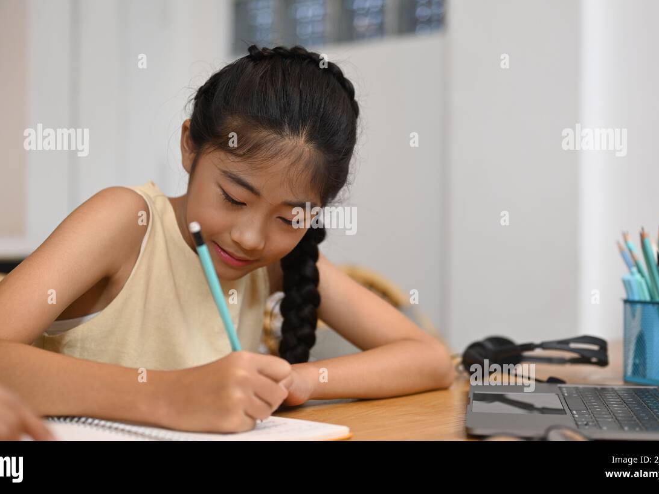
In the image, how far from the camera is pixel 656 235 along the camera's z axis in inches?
90.7

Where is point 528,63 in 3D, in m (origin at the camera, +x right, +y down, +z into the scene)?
(0.65, -0.60, 2.41)

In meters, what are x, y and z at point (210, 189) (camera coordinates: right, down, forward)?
(-0.14, -0.07, 0.89)

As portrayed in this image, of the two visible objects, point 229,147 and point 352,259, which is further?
point 352,259

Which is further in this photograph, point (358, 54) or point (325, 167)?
point (358, 54)

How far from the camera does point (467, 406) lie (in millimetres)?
771

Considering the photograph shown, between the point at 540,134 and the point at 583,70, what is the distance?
0.23 metres

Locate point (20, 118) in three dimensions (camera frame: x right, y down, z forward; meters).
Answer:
(-1.17, -0.49, 2.79)

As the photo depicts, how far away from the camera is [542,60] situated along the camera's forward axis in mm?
2390

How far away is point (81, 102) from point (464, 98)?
1.49m

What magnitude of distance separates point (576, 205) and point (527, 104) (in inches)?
14.5

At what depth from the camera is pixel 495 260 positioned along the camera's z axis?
2.47 metres

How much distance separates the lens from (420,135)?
273 centimetres

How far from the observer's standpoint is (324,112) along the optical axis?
0.93 metres

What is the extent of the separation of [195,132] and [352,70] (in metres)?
1.93

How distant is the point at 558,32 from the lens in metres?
2.36

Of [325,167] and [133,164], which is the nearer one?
[325,167]

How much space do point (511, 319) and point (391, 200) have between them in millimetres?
651

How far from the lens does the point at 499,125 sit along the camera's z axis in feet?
8.09

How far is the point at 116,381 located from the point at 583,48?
2.07 meters
